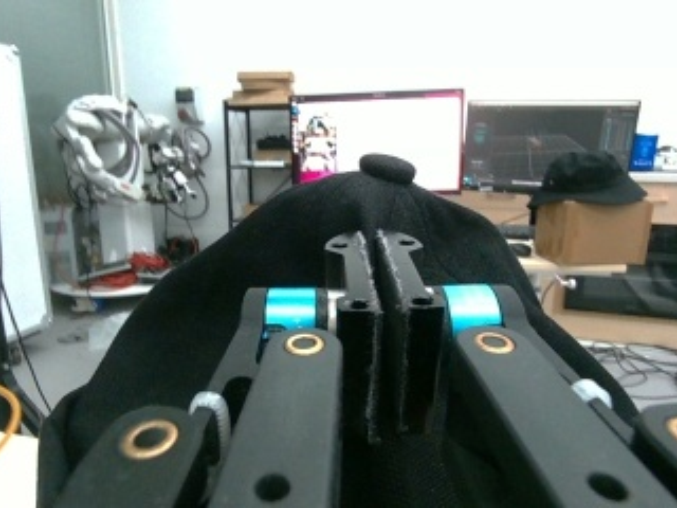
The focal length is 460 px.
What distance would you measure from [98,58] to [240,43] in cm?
112.1

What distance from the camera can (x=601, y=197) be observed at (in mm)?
1289

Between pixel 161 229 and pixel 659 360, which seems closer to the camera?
pixel 659 360

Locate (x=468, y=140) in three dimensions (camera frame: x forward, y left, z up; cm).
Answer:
(171.9, -48.0, 41.9)

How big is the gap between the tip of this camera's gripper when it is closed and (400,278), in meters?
0.023

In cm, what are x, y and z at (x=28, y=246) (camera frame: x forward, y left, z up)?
(209.1, 145.4, 3.5)

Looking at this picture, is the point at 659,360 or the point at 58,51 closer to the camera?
the point at 659,360

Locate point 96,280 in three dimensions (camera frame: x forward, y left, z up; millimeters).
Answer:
(2729, 1471, -161)

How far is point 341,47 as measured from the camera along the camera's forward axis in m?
2.959

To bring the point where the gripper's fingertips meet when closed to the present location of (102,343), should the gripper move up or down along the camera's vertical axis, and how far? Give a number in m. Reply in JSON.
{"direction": "down", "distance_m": 0.445}

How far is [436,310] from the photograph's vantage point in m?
0.081

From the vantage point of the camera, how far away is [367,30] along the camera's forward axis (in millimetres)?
2892

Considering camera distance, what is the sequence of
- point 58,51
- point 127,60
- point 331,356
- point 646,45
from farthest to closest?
point 127,60 → point 58,51 → point 646,45 → point 331,356

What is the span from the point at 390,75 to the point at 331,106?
1.442 m

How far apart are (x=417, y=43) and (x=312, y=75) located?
0.707 m

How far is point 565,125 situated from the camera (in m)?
1.607

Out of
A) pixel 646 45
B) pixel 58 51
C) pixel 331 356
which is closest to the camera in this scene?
pixel 331 356

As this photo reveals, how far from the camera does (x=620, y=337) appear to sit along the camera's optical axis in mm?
2367

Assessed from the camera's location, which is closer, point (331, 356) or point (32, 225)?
point (331, 356)

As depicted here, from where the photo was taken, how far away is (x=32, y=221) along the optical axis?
2.116 meters

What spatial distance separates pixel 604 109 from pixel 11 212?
95.05 inches

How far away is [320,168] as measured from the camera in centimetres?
170.1

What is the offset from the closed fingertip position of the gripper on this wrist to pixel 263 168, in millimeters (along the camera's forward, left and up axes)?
(3281, 564, 641)

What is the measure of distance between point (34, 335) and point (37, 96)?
4.967ft

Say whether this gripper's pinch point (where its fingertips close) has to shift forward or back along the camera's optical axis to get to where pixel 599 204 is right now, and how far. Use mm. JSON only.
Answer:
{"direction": "forward", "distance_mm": 1180}

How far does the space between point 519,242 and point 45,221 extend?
8.428ft

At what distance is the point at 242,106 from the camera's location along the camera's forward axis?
10.008 ft
